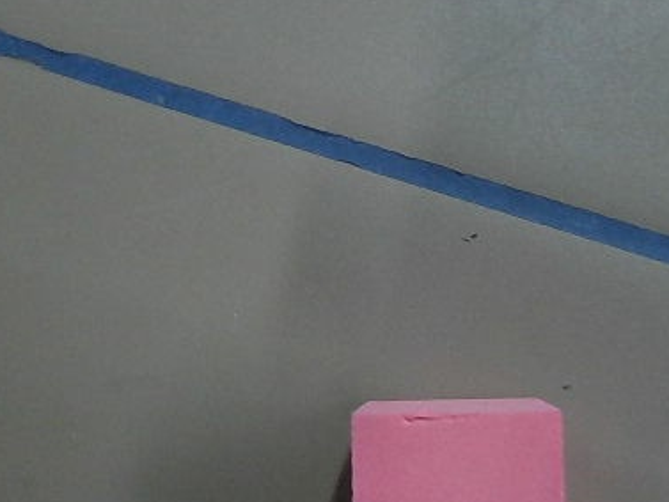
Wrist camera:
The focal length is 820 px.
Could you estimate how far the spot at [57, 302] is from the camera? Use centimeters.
31.8
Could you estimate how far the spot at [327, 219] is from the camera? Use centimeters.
31.0
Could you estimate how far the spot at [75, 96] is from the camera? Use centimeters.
32.9
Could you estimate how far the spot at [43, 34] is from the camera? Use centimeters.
33.4
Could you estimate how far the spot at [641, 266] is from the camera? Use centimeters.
29.3
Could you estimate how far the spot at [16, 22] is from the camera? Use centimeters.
33.6
